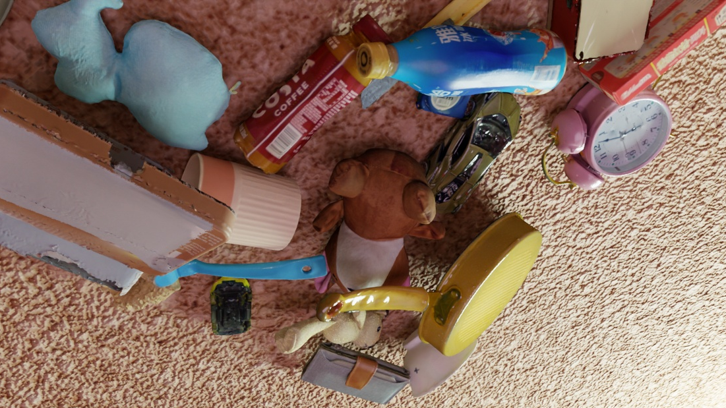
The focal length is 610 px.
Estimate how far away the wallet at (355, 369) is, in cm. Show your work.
Endpoints: (310, 359), (401, 389)
Real size ≈ 13.0 cm
Apparent size = sqrt((401 - 310)^2 + (389 - 359)^2) = 96 px
Depth = focal length * real size / apparent size = 610 * 13.0 / 96 = 82.6 cm
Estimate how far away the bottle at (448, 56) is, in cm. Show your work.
Endpoints: (355, 59), (566, 59)
Real size ≈ 19.9 cm
Apparent size = 566 - 355 = 211 px
Depth = focal length * real size / apparent size = 610 * 19.9 / 211 = 57.5 cm
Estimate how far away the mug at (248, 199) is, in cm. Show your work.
Endpoints: (181, 178), (300, 212)
Real size ≈ 12.8 cm
Apparent size = sqrt((300 - 181)^2 + (212 - 178)^2) = 124 px
Depth = focal length * real size / apparent size = 610 * 12.8 / 124 = 63.0 cm
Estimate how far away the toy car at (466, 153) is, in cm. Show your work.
Endpoints: (519, 104), (436, 213)
Real size ≈ 15.3 cm
Apparent size = sqrt((519 - 436)^2 + (213 - 104)^2) = 137 px
Depth = focal length * real size / apparent size = 610 * 15.3 / 137 = 68.1 cm
